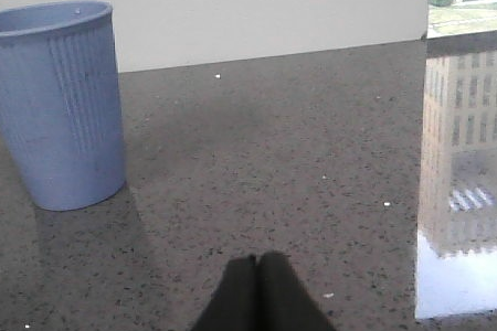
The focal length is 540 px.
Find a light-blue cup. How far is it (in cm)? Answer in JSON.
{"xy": [41, 61], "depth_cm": 27.3}
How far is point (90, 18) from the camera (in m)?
0.28
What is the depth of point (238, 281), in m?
0.10
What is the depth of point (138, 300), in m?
0.24
